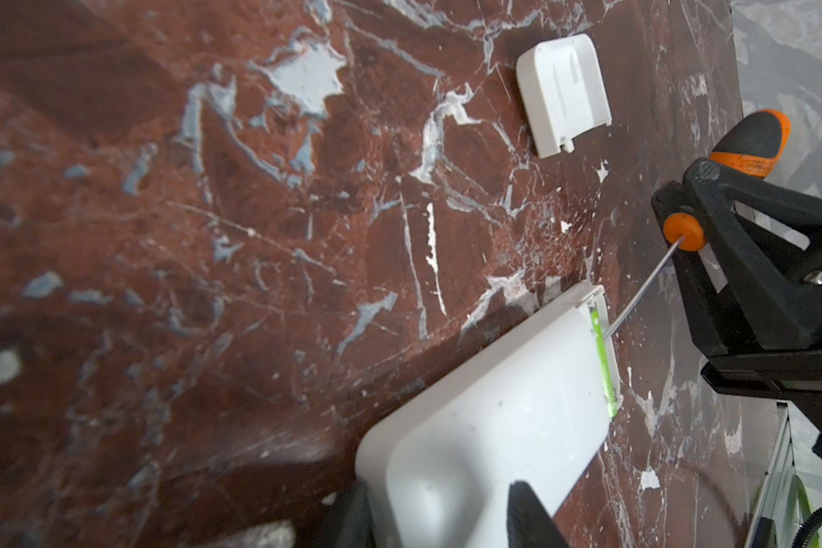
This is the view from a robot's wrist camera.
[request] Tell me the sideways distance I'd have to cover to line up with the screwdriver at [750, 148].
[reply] Right by 14.6 centimeters
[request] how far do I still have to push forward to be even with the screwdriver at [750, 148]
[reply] ~12.6 centimeters
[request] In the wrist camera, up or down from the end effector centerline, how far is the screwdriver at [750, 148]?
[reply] Up by 5.5 centimeters
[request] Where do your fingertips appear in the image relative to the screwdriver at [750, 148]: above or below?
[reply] Below
